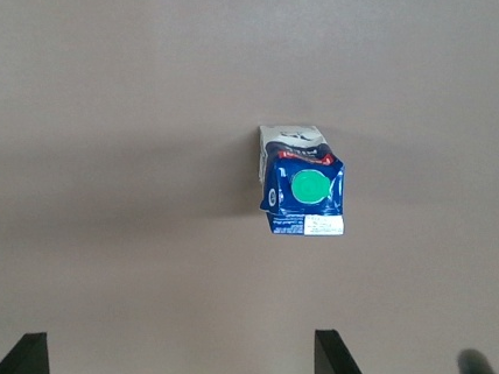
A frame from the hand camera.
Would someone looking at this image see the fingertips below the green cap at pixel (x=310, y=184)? Yes.
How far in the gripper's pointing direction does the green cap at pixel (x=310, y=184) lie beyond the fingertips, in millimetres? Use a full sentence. Moving straight along its axis, the tool tip reaches the level of the green cap at pixel (x=310, y=184) after 261 mm.
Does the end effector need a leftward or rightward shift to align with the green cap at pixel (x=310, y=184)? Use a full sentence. For alignment with the green cap at pixel (x=310, y=184), the direction of travel is right.
